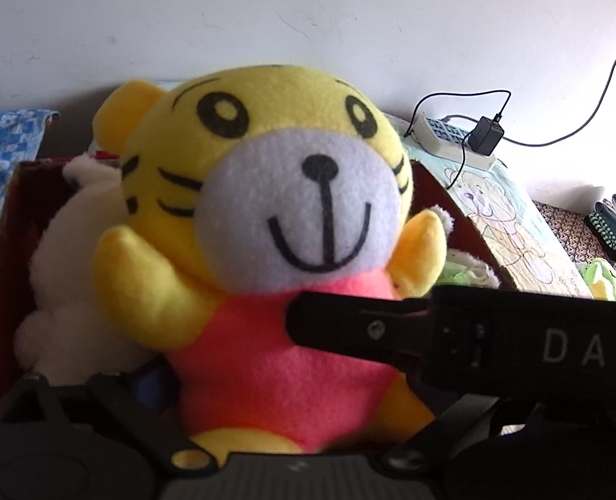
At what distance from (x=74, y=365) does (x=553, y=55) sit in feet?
3.040

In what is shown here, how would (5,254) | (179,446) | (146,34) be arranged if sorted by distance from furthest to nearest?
(146,34), (5,254), (179,446)

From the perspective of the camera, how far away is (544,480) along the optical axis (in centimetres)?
4.5

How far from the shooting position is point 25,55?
38.6 cm

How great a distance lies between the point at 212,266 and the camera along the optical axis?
104mm

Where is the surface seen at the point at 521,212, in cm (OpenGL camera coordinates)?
(38.6, 7.1, -58.6)

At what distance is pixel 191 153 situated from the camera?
0.315 ft

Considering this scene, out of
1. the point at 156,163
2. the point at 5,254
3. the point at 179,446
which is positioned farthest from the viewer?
the point at 5,254

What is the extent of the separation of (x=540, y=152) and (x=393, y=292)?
943mm

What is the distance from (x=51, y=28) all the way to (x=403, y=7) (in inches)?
22.01

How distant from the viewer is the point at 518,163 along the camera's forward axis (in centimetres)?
83.6

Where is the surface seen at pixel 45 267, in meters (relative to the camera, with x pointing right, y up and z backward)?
(-0.103, -0.006, -0.118)

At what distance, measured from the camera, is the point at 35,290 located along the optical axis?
120 millimetres

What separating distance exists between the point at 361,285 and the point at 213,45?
1.692ft

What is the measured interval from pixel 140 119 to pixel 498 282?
215 millimetres

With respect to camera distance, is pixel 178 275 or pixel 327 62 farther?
pixel 327 62

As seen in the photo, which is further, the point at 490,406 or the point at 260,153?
the point at 260,153

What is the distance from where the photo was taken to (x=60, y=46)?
15.90 inches

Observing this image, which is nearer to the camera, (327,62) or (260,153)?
(260,153)

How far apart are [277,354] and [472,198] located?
53.4cm

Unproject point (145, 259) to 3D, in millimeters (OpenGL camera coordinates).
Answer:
(-44, -2, -94)

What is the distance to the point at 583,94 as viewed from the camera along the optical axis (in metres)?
0.685

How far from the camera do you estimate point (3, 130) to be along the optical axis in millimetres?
354
